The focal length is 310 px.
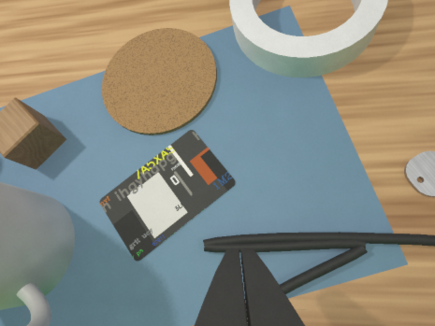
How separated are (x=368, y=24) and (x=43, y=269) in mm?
259

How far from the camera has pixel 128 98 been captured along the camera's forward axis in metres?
0.243

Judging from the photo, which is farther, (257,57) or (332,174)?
(257,57)

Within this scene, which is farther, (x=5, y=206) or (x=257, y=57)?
(x=257, y=57)

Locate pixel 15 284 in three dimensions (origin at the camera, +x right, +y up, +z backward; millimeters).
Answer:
(-114, -69, -176)

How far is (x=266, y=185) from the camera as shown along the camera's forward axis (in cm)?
20.8

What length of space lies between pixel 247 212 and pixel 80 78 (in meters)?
0.179

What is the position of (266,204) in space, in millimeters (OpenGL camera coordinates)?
(33, -27, -204)

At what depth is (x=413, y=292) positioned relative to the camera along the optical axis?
175mm

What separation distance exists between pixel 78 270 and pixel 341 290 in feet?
0.563

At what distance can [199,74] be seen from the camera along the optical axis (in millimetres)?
238

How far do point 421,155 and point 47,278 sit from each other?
9.80 inches

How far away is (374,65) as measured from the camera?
22.0cm

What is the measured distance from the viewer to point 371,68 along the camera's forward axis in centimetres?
22.0

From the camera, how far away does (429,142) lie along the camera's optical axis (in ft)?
0.650

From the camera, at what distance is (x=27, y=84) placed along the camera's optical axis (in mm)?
270

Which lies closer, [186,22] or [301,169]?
[301,169]
